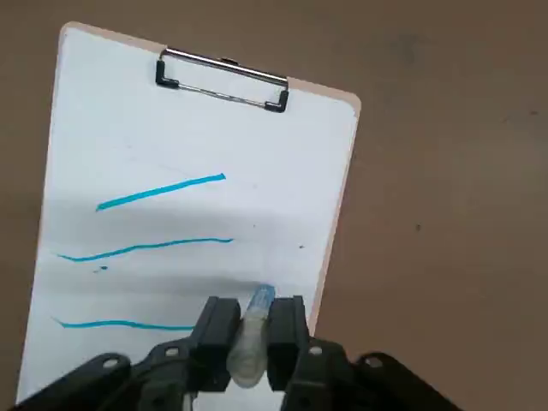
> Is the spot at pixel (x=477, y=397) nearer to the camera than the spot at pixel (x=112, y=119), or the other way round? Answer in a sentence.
Of the spot at pixel (x=112, y=119) and the spot at pixel (x=477, y=397), the shallower in depth is the spot at pixel (x=112, y=119).
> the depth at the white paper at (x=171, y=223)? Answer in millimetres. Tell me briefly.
The camera depth at the white paper at (x=171, y=223) is 250mm.
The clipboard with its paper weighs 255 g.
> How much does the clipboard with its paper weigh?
255 g
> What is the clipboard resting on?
A brown surface
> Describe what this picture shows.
A black gripper holds a whitish, translucent object with a blue end over a clipboard of white paper marked with blue lines, on a brown surface.
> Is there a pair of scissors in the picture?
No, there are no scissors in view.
